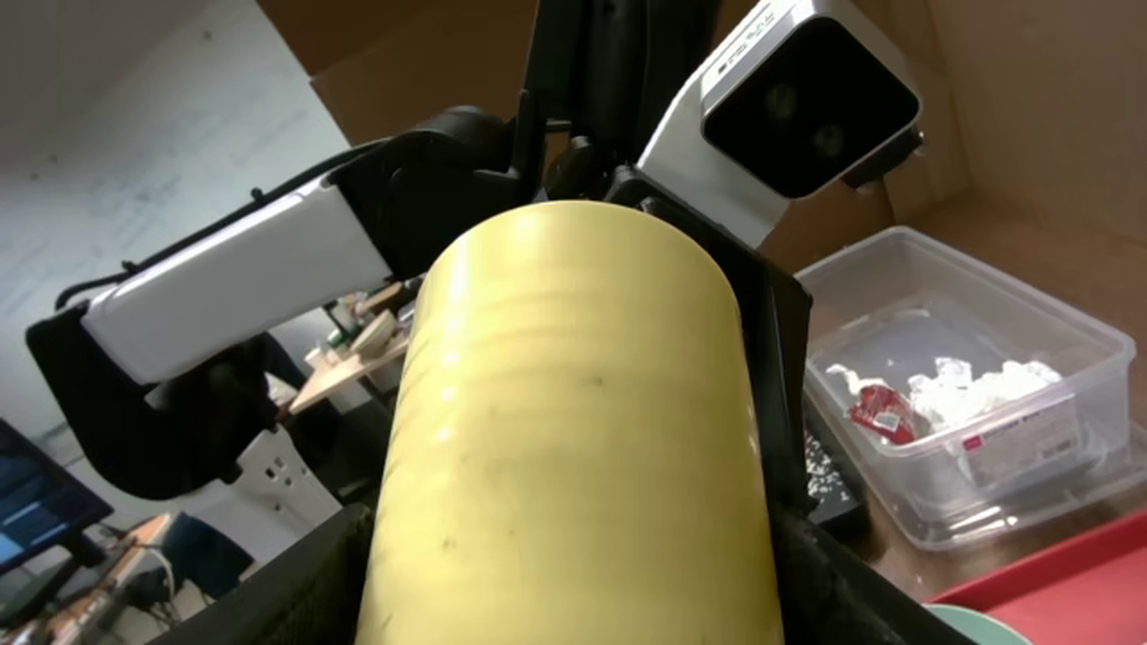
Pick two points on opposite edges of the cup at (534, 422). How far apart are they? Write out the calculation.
True size ≈ 5.7 cm
Edge pixels: (393, 422), (755, 422)
Size in pixels = 755 − 393 = 362 px
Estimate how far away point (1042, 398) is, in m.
0.400
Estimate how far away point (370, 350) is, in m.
2.152
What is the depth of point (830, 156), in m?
0.161
